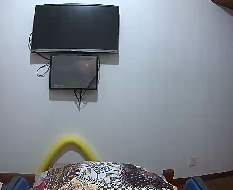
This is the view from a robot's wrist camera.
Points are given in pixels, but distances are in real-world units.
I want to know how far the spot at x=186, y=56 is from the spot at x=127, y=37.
0.60 m
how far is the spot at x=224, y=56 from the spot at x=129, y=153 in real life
1.48 m
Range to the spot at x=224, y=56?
1.87 m
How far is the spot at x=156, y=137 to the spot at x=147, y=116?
0.23 m
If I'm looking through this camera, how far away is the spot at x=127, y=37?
1.68 m
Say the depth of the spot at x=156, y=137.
1.77 m
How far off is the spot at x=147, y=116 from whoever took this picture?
1.74 m
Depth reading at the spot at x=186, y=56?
1.79 m
